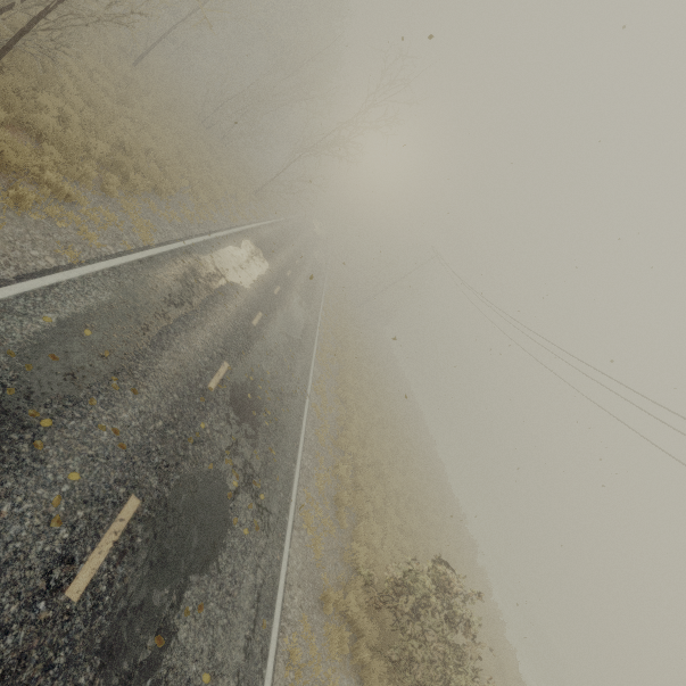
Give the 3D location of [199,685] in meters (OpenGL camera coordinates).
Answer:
(-1.94, -4.62, -5.01)

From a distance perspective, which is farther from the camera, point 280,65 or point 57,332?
point 280,65

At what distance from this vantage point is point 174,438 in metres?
6.97

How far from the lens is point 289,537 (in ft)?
28.3

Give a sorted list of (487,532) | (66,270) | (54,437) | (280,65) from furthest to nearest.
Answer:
(487,532) → (280,65) → (66,270) → (54,437)

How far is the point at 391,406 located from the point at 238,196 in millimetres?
19468

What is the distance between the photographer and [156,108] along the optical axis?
17741 mm

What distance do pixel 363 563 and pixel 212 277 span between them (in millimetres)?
10235

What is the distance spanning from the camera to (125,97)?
14389mm

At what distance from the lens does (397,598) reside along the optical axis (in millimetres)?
9905

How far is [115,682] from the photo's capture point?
4.19 metres

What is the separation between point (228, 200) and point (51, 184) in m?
13.9

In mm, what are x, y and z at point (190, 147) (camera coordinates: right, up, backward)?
(-8274, 10621, -19471)

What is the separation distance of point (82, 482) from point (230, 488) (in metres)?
3.05

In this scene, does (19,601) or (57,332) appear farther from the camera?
(57,332)

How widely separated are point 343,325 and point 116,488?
24.9m

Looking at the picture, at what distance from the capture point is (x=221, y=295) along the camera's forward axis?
40.9ft

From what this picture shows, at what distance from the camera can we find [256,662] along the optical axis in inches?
237

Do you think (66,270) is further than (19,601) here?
Yes

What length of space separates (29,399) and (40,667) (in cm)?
310

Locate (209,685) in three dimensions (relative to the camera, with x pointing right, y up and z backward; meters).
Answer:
(-1.85, -4.74, -5.13)

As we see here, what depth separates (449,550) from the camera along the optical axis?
2043cm

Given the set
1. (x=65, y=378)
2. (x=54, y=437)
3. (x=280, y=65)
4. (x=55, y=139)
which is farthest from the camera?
(x=280, y=65)
